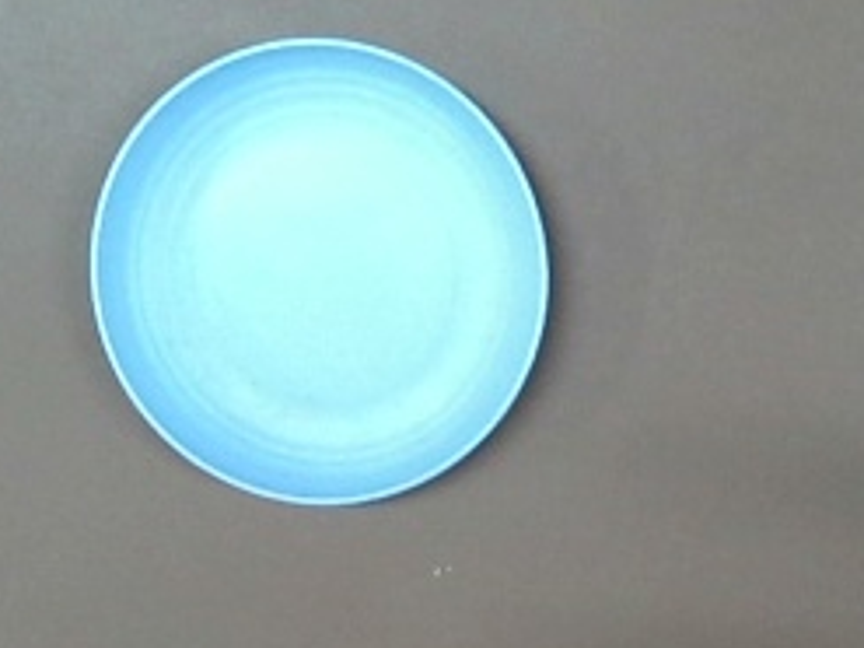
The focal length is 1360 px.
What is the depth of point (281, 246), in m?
0.606
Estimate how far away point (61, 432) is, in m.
0.632
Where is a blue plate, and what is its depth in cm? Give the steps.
Location: (320, 267)
Opposite edges: (320, 40), (320, 502)
Size in the image = 502 - 40 = 462 px
Physical size ~ 20.1 cm
Distance from the camera = focal length * physical size / size in the image = 1360 * 20.1 / 462 = 59.2 cm
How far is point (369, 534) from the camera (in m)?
0.638
